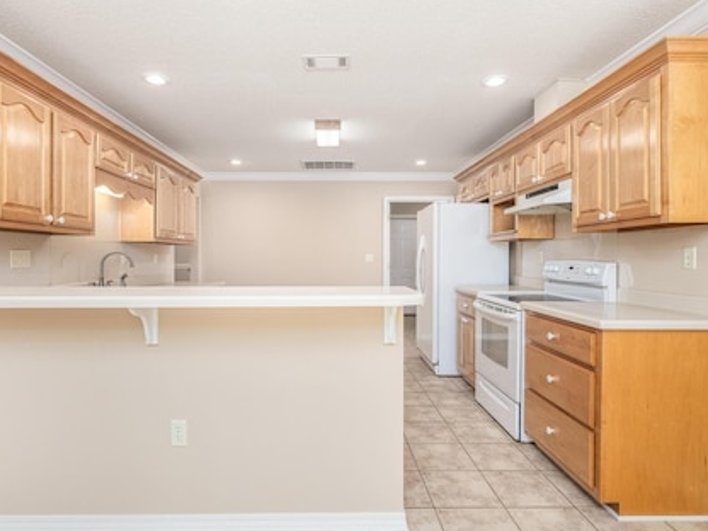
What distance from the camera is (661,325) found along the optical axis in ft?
6.35

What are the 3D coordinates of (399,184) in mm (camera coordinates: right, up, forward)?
(604, 1134, 5907)

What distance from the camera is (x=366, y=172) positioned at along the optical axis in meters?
5.79

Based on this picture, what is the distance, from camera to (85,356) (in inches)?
68.5

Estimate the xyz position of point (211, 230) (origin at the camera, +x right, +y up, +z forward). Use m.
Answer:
(-1.99, 0.49, 5.76)

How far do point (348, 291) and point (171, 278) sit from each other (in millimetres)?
3758

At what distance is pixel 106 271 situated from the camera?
344 cm

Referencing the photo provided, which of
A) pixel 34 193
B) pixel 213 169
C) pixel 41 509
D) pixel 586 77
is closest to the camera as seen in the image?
pixel 41 509

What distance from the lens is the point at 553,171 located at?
2.84 metres

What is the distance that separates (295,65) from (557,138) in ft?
5.68

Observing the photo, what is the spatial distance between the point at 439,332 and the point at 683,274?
226cm

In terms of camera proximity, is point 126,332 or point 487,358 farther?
point 487,358

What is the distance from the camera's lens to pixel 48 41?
2.19 meters

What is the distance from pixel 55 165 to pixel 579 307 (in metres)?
3.01

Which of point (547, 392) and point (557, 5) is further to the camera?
point (547, 392)

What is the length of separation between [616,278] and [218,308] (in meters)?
2.40

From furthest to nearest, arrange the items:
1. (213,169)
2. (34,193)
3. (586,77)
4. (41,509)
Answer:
1. (213,169)
2. (586,77)
3. (34,193)
4. (41,509)

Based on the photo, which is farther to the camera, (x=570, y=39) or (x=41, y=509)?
(x=570, y=39)

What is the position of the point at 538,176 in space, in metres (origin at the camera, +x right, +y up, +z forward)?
(1.29, 0.63, 3.04)

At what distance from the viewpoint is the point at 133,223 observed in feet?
12.0

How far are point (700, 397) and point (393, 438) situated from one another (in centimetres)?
138

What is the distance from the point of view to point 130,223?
3663mm

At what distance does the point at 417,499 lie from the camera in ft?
6.82
